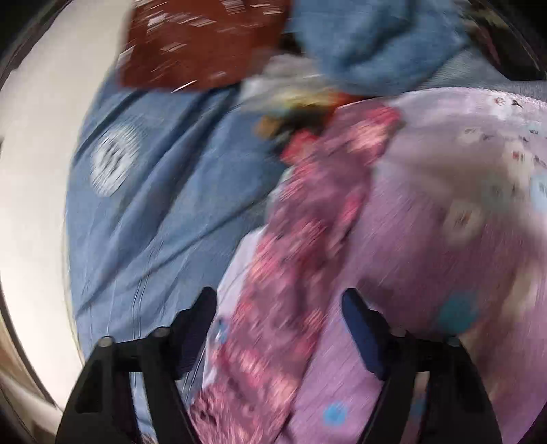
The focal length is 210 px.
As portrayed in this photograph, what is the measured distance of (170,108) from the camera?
25.2cm

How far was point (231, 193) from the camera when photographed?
283mm

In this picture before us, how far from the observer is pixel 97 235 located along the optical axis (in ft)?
0.927

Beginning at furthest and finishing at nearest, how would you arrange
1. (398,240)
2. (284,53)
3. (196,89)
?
1. (196,89)
2. (284,53)
3. (398,240)

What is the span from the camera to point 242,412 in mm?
188

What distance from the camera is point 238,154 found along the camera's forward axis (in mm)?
276

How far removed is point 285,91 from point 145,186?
22.7 centimetres

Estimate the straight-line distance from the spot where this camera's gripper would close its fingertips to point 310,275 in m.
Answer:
0.045

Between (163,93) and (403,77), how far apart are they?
0.340 metres

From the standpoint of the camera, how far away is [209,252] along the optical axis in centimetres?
29.3

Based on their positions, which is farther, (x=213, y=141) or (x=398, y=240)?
(x=213, y=141)

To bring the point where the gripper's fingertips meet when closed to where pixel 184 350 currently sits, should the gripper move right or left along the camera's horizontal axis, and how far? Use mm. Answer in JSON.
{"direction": "left", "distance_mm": 39}

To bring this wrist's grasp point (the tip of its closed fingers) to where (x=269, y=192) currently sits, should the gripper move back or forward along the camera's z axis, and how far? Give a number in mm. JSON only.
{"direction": "forward", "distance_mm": 157}

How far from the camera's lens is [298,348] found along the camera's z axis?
0.523 ft

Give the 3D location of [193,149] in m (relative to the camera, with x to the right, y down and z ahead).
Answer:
(-0.118, -0.118, 0.262)

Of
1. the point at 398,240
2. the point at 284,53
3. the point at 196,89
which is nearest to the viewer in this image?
the point at 398,240

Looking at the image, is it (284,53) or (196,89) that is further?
(196,89)

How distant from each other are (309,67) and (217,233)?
24.0cm

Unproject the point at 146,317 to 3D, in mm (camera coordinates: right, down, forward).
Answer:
(-245, 157, 314)

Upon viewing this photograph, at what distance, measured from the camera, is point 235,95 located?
0.252 m

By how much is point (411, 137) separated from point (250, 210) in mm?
221

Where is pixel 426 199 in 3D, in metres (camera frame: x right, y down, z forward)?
(0.088, -0.020, 0.100)

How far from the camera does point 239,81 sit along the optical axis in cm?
23.0

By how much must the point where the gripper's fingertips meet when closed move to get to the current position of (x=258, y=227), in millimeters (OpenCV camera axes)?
(-27, -44, 164)

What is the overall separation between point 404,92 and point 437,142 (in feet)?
0.208

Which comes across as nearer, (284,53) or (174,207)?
(284,53)

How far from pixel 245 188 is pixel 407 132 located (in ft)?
0.709
